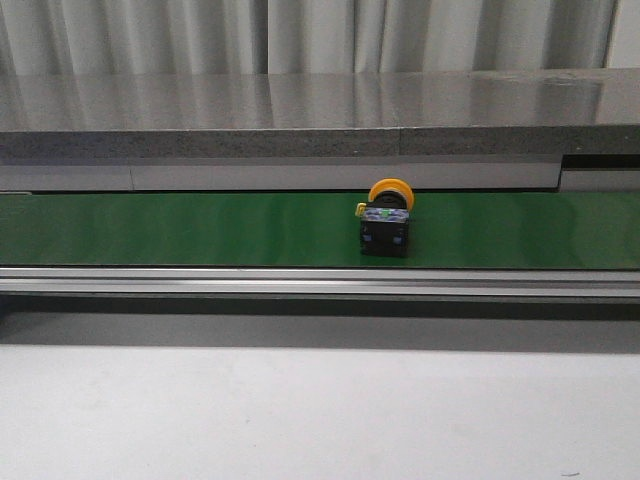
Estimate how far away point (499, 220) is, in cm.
42.6
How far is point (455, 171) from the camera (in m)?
0.68
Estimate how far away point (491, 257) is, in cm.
35.7
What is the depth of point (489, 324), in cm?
40.2
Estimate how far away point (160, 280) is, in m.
0.37
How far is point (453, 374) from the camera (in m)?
0.35
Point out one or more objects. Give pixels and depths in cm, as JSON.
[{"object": "green belt conveyor", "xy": [276, 243], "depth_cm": 39.1}, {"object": "grey granite counter", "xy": [44, 116], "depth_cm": 130.1}, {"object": "white curtain", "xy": [38, 37], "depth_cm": 125.4}]
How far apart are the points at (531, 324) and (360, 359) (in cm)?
14.8
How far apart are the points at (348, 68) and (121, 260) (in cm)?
97.7
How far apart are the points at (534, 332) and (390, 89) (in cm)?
96.6
